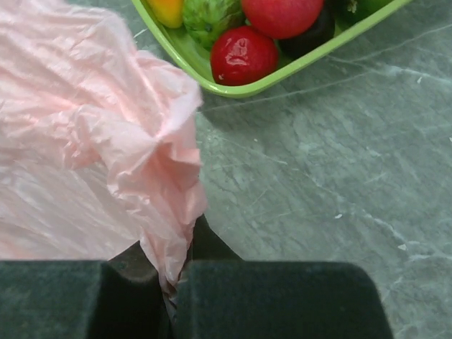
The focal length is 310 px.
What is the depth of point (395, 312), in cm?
33.3
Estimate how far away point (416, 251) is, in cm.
33.8
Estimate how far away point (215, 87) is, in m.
0.311
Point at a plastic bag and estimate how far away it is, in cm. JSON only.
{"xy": [57, 66], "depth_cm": 9.9}
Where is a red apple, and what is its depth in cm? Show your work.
Location: (281, 18)
Opposite edges: (248, 19), (315, 19)
Size in pixels = 315 - 248 = 67 px
True size ≈ 6.3 cm
Distance from the camera = focal length · true size / size in pixels = 310 · 6.3 / 67 = 29.1 cm
